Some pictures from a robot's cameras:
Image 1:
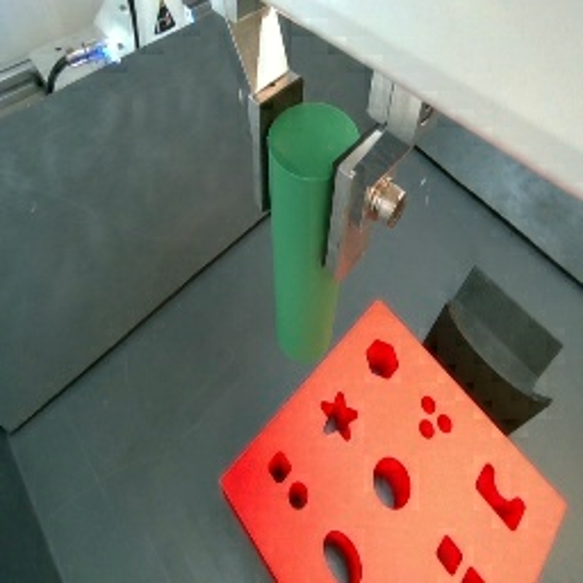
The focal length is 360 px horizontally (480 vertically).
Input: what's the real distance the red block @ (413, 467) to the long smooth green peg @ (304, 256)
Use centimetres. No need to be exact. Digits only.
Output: 26
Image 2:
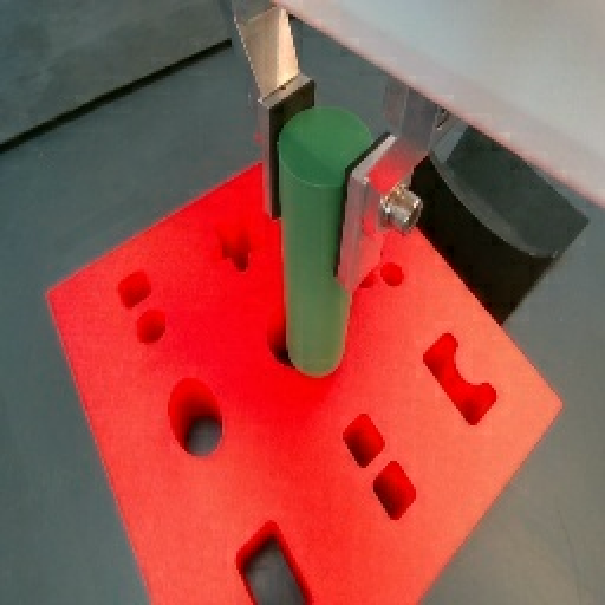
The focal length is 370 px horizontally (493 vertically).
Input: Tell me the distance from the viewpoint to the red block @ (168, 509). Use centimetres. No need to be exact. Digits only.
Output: 18
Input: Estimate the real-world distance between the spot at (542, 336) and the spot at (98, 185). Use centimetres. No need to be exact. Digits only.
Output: 39
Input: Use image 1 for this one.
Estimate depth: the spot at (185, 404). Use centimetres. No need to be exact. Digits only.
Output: 40
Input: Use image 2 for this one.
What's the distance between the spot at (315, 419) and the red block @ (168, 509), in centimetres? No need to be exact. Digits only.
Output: 8
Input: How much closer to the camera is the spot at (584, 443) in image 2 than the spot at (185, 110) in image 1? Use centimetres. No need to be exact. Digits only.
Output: 18
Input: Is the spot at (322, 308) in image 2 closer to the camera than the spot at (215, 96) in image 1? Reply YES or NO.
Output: YES.
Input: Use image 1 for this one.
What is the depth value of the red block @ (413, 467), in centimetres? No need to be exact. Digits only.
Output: 33
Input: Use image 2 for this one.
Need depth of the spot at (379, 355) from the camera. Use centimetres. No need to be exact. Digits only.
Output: 22
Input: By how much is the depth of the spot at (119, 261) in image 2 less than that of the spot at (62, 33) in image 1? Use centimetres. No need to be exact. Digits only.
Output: 42
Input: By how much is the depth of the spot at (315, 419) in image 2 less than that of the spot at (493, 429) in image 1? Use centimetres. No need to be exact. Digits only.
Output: 15
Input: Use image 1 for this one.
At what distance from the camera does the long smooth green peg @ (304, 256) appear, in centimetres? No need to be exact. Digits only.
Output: 14
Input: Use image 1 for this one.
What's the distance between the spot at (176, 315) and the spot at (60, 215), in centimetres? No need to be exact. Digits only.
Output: 15
